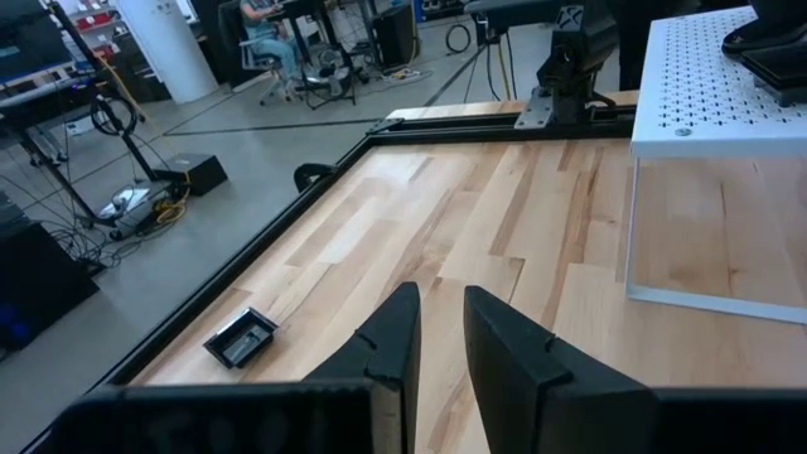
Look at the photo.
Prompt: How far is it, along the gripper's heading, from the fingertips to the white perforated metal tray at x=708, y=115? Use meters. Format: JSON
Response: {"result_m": 0.197}

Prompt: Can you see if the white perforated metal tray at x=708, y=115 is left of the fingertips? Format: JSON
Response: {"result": false}

